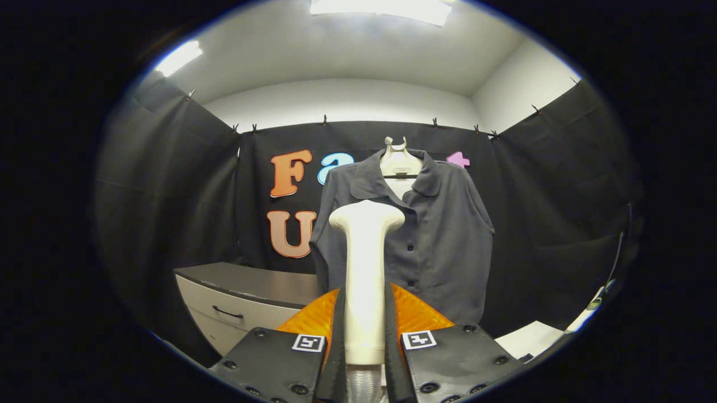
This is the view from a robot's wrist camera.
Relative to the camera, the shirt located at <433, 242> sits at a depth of 399 mm.
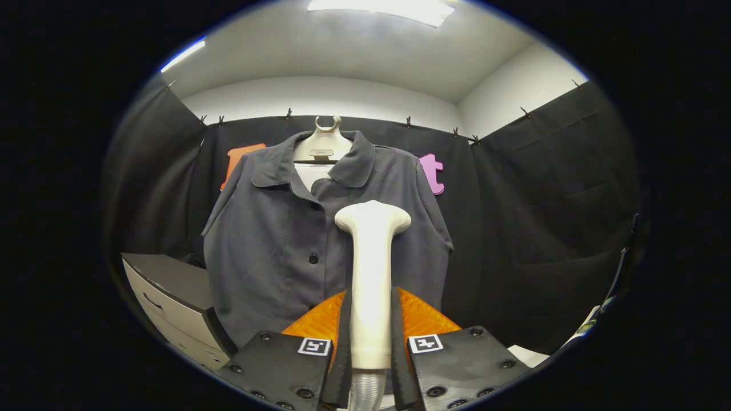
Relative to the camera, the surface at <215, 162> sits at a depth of 854 mm.
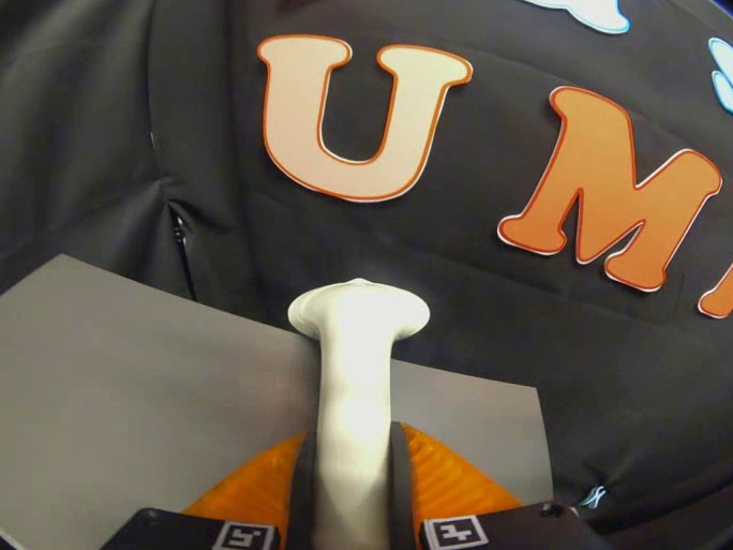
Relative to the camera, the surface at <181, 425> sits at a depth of 185 mm.
